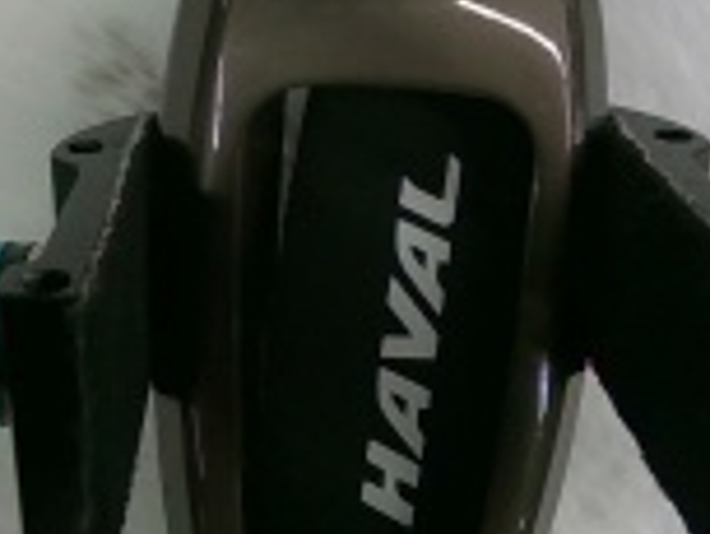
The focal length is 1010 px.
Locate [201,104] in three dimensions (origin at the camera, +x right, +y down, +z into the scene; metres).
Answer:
(-0.013, -0.014, 0.085)

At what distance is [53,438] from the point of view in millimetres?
71

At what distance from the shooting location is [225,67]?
83 mm

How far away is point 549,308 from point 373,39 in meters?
0.028

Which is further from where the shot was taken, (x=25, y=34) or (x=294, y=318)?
(x=25, y=34)

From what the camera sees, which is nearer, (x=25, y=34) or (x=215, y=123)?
(x=215, y=123)

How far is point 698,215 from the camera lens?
0.077 m

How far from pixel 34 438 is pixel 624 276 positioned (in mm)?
50

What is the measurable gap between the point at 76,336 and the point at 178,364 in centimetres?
2.4

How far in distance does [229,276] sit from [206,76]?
17mm

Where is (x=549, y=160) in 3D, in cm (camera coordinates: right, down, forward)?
(1.6, -0.9, 8.7)

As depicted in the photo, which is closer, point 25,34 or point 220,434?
point 220,434

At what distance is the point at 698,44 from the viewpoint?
0.121m

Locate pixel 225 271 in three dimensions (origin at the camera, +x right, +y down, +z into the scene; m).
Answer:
(-0.011, 0.000, 0.088)

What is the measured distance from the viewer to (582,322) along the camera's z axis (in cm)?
9.5

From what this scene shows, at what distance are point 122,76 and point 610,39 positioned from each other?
5.8cm

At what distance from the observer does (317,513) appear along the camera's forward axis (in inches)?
3.73

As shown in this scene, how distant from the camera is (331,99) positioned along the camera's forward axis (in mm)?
85

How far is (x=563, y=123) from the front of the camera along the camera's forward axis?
0.087m

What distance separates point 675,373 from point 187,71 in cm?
4.7

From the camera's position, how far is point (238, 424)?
92 mm
